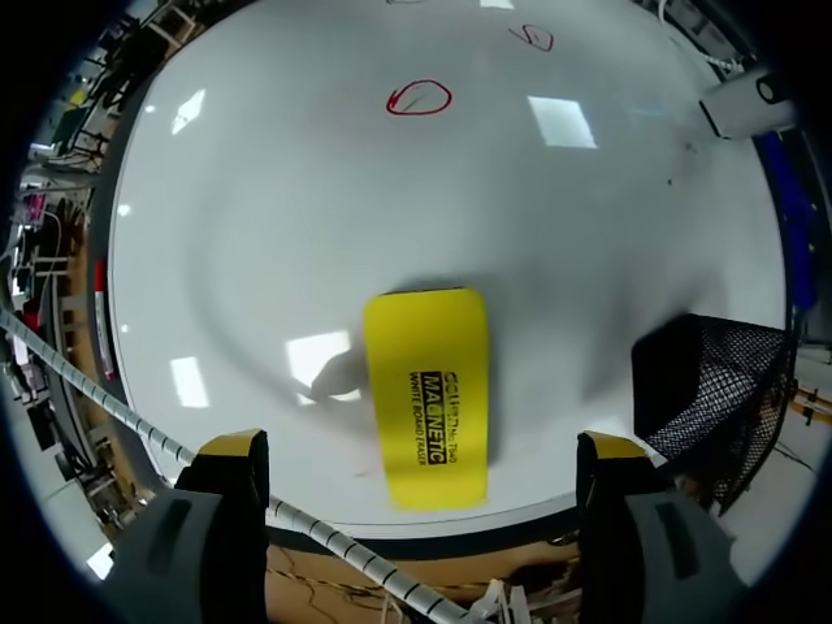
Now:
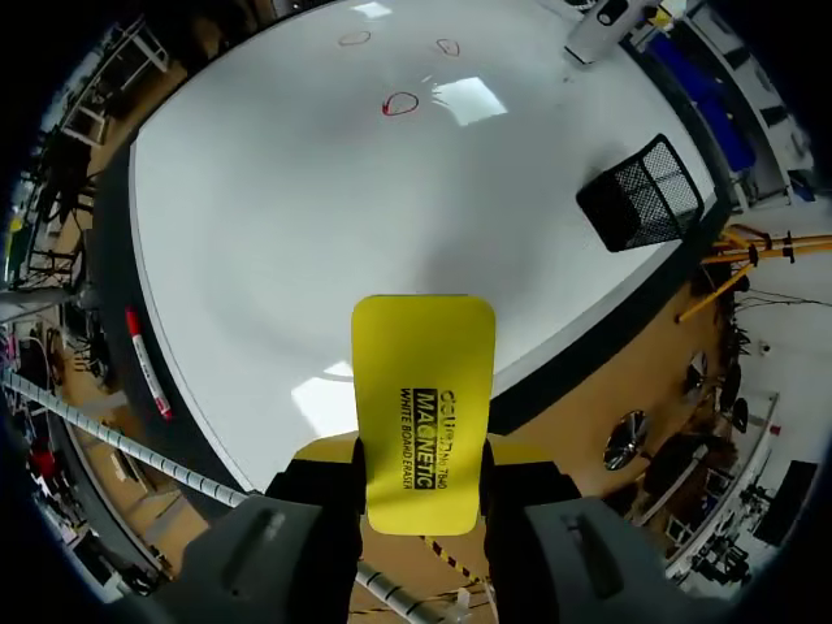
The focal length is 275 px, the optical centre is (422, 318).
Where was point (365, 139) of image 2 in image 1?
[342, 145]
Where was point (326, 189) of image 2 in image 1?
[265, 212]
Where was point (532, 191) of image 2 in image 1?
[572, 317]
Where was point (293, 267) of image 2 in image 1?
[208, 306]
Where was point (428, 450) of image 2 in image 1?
moved
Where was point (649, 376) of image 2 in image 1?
hidden
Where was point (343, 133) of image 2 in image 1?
[319, 127]
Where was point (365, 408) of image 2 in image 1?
moved
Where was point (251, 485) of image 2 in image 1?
[162, 470]
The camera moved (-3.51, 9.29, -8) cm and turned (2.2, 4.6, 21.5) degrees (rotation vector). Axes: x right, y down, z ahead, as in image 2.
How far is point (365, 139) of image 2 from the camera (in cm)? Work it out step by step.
Match in image 1: (342, 145)
Lens distortion: too large to triangulate
Depth by eye: about 20.4 cm
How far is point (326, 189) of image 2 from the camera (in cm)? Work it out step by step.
Match in image 1: (265, 212)
Lens distortion: too large to triangulate
Depth by eye: about 20.5 cm
